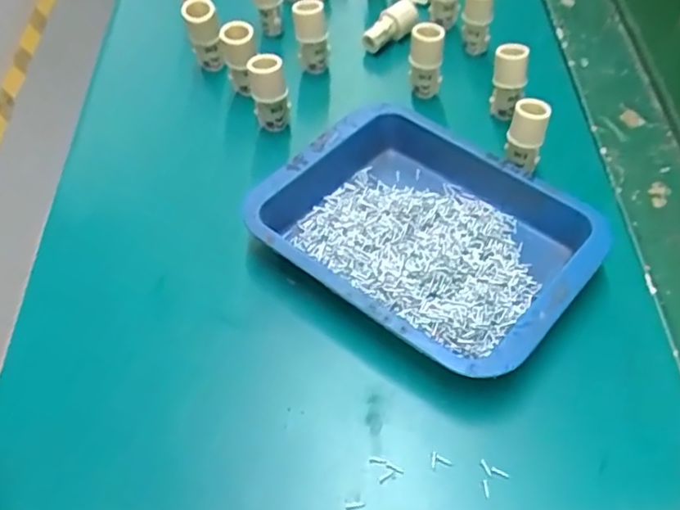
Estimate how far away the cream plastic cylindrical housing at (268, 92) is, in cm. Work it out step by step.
Opposite edges: (261, 53), (276, 132)
Physical size ≈ 4.6 cm
Size in the image = √((276 - 261)² + (132 - 53)²) = 80 px
Focal length ≈ 630 px
Distance from the camera = focal length · physical size / size in the image = 630 · 4.6 / 80 = 36.2 cm
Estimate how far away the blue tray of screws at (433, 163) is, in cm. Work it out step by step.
Opposite edges: (307, 146), (559, 319)
Physical size ≈ 15.4 cm
Size in the image = √((559 - 307)² + (319 - 146)²) = 306 px
Distance from the camera = focal length · physical size / size in the image = 630 · 15.4 / 306 = 31.7 cm
